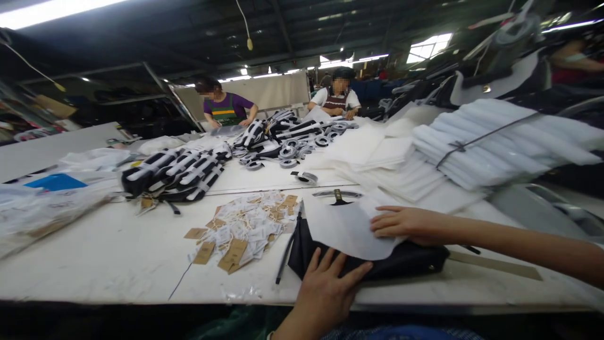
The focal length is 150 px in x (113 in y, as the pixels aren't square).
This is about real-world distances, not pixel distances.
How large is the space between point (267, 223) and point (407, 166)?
1.799 ft

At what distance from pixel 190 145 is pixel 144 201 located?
84.6 cm

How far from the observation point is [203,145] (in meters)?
1.219

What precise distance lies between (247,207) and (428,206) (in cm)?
57.5

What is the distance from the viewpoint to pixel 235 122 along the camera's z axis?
158.3cm

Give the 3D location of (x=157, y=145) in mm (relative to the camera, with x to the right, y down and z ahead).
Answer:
(-1136, -272, 1185)

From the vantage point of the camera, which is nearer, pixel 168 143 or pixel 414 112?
pixel 414 112

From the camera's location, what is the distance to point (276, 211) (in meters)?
0.499

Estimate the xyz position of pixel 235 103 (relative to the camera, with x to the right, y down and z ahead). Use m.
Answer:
(-0.638, -0.902, 1.500)

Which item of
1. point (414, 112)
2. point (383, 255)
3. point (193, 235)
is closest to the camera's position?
point (383, 255)

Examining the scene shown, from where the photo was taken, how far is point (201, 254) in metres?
0.408

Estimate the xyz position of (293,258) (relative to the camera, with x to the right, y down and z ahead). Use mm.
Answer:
(-11, 269, 337)

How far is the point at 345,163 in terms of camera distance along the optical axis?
58.7 centimetres

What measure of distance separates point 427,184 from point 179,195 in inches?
35.51

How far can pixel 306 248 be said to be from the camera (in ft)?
1.132

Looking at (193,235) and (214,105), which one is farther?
(214,105)

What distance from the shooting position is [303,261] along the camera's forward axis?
0.323 metres

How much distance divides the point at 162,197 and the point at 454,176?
108.4cm

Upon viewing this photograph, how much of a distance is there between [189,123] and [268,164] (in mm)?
2769

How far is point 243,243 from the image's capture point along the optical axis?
15.81 inches

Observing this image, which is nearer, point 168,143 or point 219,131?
point 168,143

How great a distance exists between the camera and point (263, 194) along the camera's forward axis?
597 mm

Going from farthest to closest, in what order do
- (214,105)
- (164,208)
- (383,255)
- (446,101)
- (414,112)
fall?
(214,105) > (414,112) > (446,101) > (164,208) > (383,255)
